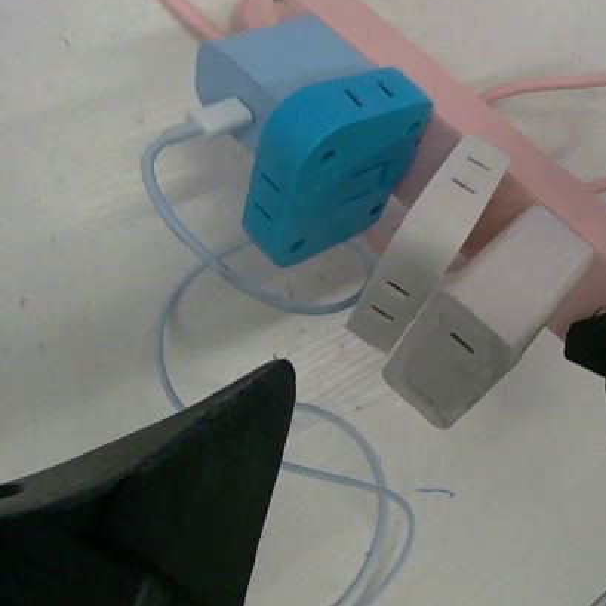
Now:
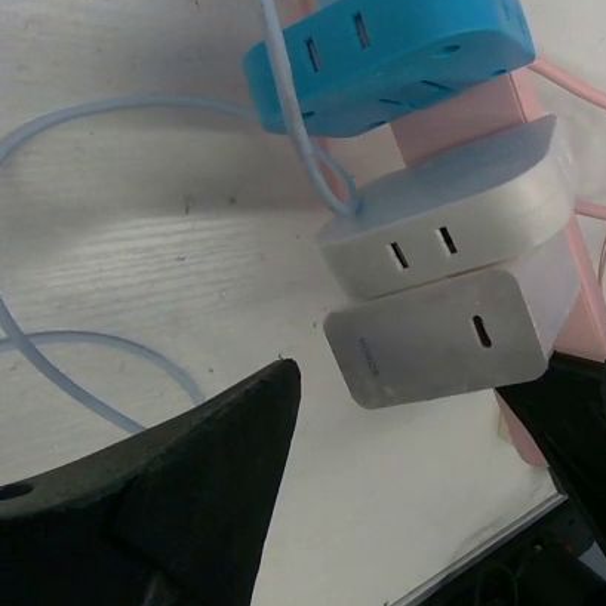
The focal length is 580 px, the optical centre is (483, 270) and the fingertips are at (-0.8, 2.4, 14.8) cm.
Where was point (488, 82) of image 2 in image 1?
[424, 132]
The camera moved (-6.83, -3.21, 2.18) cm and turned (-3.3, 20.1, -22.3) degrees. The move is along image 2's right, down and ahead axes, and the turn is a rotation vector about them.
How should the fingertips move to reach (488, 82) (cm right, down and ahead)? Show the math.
In image 1: (424, 132)
Lens distortion: small
With the camera's turn undone = (424, 132) rotated by (3.3, -20.1, 22.3) degrees = (277, 28)
Parallax in x = 277 − 488 = -211 px
Pixels from centre = 277 − 483 = -206 px
Depth = (focal length × move right − pixels from centre × move ahead) / parallax = (580 × (-6.83) − (-206) × 2.18) / (-211) = (-3961.4 − (-449.08)) / (-211) = -3512.32 / (-211) = 16.6 cm
Right of the camera = (x − centre x) × depth / focal length = (488 − 483) × 16.6 / 580 = 0.1 cm
Down from the camera = (y − centre y) × depth / focal length = (82 − 270) × 16.6 / 580 = -5.4 cm
Offset = (right, down, depth) − fingertips = (0.1, -5.4, 16.6) − (-0.8, 2.4, 14.8) = (0.9, -7.8, 1.8) cm
Is that point where the fingertips would close? no
